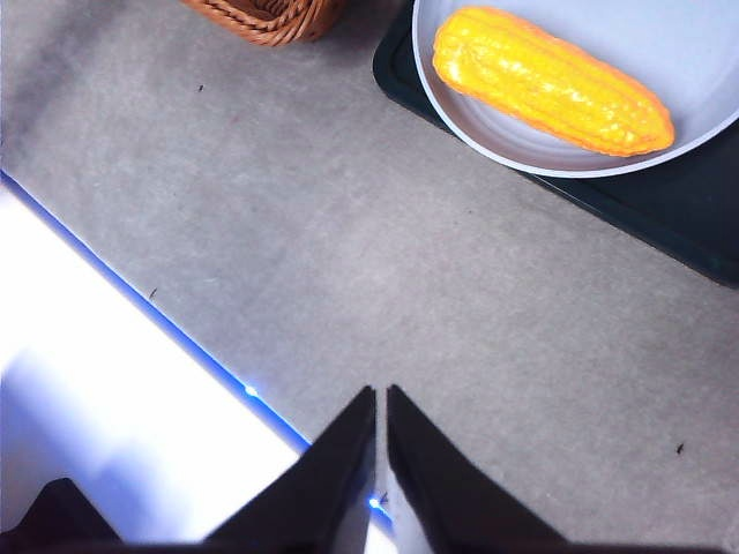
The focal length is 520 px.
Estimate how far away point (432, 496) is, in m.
0.074
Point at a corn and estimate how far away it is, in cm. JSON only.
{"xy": [493, 57], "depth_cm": 27.5}
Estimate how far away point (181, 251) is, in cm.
38.2
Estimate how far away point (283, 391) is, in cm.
33.9
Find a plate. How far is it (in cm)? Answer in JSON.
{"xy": [676, 45], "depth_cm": 28.8}
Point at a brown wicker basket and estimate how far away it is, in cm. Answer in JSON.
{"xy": [266, 22], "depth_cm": 30.9}
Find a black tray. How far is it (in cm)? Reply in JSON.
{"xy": [678, 204], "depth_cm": 27.9}
